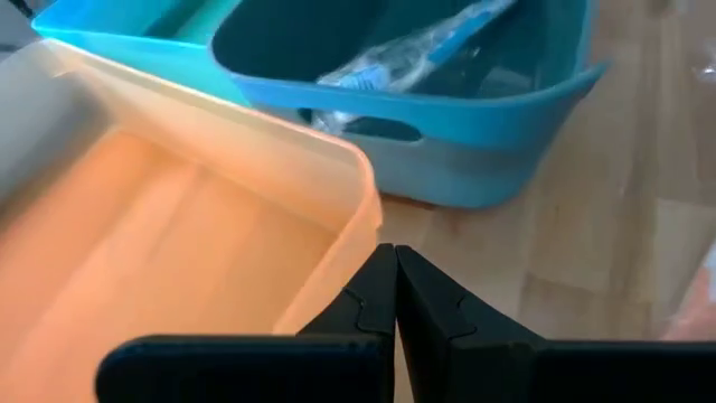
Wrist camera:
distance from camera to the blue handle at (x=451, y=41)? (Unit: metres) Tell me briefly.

Along the camera's viewing axis, the blue handle at (x=451, y=41) is 0.192 m out.

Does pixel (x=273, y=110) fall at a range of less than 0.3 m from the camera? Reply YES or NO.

YES.

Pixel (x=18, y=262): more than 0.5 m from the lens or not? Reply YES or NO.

NO.

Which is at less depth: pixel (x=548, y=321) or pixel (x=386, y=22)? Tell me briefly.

Between pixel (x=548, y=321) and pixel (x=386, y=22), the one that comes first in depth is pixel (x=548, y=321).

